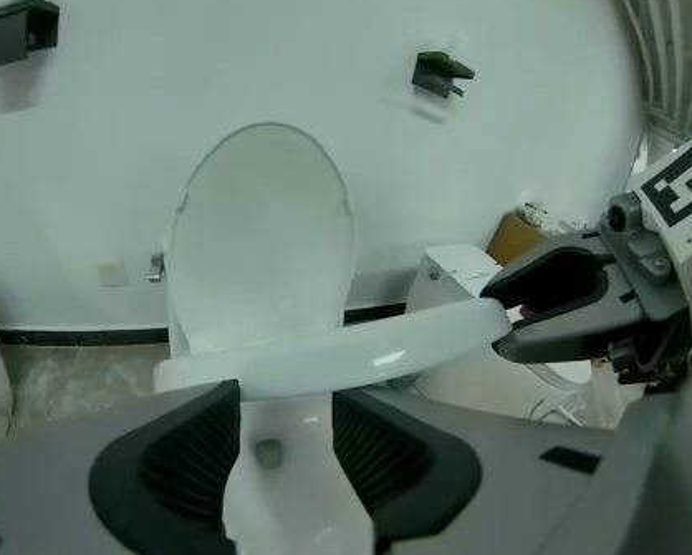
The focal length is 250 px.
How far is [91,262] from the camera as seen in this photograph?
0.507 metres

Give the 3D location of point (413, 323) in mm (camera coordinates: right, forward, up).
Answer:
(32, 120, -22)

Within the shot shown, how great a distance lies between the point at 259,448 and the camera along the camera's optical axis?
54.3cm

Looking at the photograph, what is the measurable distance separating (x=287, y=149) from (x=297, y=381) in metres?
0.363

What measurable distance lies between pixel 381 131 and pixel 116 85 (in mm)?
728

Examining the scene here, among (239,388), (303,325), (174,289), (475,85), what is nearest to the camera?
(239,388)

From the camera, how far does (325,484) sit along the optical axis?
0.530 metres

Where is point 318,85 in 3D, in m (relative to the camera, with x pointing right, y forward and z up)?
(-0.049, 0.545, 0.497)

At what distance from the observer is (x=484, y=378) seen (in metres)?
0.769

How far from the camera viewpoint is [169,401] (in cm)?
7.5

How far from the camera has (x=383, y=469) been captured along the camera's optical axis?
0.084 metres

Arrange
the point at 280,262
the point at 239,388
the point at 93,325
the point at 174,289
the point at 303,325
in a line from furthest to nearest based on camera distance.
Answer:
the point at 93,325, the point at 303,325, the point at 280,262, the point at 174,289, the point at 239,388

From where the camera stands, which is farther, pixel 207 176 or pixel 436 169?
pixel 436 169

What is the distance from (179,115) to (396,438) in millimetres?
687

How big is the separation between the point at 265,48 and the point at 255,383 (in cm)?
68.4

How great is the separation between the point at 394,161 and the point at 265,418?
847 mm

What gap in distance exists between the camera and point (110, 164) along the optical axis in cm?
40.5

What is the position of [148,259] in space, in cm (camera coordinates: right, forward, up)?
(-58.1, 59.4, 4.7)

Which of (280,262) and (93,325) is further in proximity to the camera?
(93,325)

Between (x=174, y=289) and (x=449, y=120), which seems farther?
(x=449, y=120)

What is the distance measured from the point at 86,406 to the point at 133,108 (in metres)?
0.910

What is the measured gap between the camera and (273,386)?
0.105 meters

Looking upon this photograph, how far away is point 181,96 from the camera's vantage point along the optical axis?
40.9cm
